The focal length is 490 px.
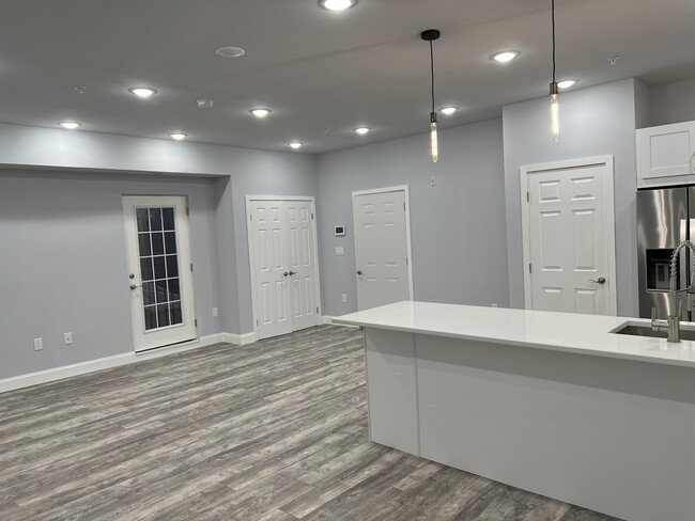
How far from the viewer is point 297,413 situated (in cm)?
400

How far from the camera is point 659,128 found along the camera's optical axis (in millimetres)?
4066

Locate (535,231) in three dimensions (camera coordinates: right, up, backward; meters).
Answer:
(1.86, 0.29, -4.88)

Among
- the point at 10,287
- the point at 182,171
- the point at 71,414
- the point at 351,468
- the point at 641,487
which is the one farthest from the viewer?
the point at 182,171

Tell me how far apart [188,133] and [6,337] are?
2.86 meters

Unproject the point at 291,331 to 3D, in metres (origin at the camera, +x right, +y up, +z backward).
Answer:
(-0.84, -1.06, -7.35)

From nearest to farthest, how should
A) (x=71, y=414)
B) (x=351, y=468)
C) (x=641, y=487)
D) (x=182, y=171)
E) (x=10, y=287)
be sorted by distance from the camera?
(x=641, y=487), (x=351, y=468), (x=71, y=414), (x=10, y=287), (x=182, y=171)

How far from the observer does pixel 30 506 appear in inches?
110

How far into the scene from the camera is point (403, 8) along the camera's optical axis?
8.79ft

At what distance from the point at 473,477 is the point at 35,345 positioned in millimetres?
4691

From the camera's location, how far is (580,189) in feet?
15.0

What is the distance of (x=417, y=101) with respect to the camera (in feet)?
15.6

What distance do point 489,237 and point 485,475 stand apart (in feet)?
11.6

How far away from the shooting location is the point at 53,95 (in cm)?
392

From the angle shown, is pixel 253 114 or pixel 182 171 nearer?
pixel 253 114

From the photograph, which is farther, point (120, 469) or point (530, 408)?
point (120, 469)

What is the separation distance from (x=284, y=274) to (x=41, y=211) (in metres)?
3.17

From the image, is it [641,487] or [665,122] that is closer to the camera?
[641,487]

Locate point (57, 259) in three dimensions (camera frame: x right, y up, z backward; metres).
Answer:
(-3.17, 0.01, -5.38)

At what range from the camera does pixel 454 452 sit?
2.94 meters

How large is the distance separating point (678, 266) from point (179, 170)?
5298 millimetres

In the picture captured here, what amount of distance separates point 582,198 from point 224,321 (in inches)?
189

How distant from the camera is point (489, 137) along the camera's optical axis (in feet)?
19.0
